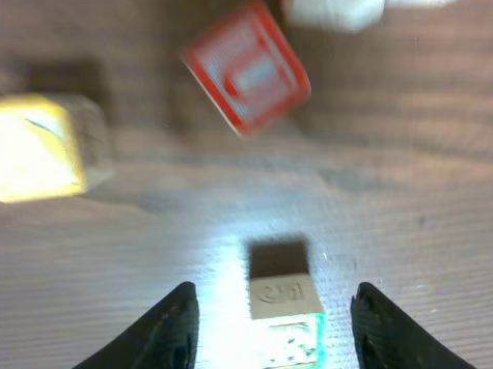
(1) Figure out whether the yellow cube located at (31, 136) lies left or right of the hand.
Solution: Left.
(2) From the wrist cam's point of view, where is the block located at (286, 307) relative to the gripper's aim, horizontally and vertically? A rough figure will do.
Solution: Right by 0.01 m and down by 0.03 m.
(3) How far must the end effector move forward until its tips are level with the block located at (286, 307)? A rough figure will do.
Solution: 0.03 m.
